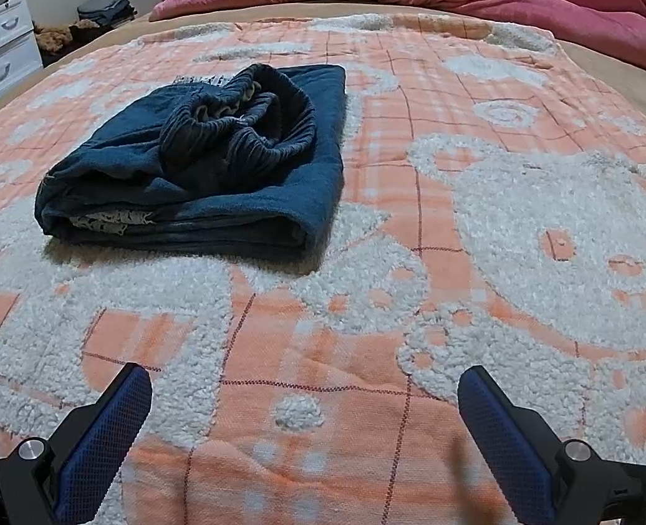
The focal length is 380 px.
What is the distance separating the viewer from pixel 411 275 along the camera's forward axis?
0.581 ft

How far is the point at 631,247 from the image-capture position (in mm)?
179

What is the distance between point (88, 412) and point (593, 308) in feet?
0.67

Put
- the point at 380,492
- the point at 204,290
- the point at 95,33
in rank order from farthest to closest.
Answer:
the point at 95,33 > the point at 204,290 > the point at 380,492

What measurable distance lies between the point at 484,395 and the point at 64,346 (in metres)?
0.19

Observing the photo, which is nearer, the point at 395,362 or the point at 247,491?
the point at 247,491

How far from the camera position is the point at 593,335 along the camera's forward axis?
5.58 inches

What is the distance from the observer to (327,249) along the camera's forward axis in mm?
194

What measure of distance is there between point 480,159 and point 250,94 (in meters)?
0.16

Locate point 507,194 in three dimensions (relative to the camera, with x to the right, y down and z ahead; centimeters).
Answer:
(11.7, -4.2, 21.9)

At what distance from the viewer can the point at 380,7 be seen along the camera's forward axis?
77.9 cm

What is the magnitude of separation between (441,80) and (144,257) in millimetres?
345

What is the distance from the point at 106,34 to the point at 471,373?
1.32 m

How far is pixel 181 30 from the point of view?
23.81 inches

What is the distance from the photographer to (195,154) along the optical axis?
7.63 inches

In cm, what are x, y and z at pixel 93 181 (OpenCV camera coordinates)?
(-13.0, -4.6, 18.6)

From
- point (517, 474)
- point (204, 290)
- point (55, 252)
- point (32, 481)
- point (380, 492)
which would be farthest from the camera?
point (55, 252)

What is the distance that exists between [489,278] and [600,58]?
29.37 inches

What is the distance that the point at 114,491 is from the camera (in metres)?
0.12

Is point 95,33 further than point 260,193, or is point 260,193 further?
point 95,33

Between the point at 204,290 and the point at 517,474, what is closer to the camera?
the point at 517,474

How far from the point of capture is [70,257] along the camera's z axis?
201 mm

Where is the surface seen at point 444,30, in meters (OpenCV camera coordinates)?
(0.201, -0.376, 0.517)
